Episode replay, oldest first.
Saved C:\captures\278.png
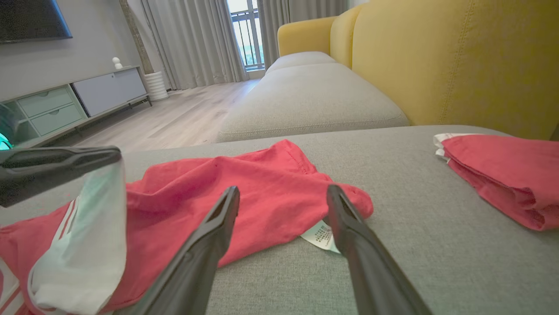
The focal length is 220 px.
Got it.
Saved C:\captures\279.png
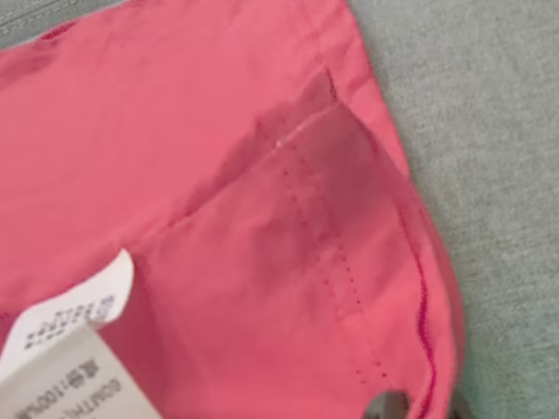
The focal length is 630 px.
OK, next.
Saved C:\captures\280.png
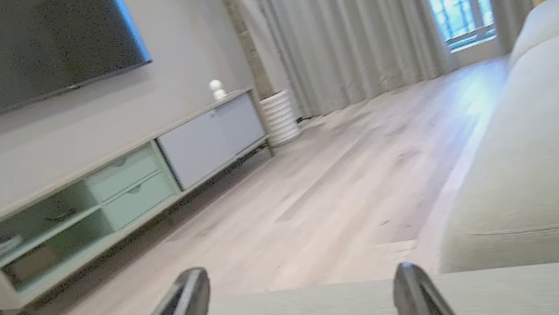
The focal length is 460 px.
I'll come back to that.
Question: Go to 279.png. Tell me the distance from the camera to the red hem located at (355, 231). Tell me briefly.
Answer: 5.1 inches.

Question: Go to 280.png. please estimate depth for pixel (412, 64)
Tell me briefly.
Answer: About 145.2 inches.

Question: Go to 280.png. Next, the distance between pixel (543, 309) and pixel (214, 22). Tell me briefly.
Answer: Somewhere around 138.8 inches.

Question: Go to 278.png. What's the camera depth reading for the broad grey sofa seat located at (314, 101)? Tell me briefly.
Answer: Looks like 25.0 inches.

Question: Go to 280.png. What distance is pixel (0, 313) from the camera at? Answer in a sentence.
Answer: It's about 78.3 inches away.

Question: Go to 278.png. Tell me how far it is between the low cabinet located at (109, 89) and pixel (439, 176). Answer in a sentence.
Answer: I get 111.9 inches.

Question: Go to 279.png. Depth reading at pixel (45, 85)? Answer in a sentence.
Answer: I'd estimate 9.5 inches.

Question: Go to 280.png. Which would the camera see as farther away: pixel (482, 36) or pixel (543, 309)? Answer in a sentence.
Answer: It's pixel (482, 36).

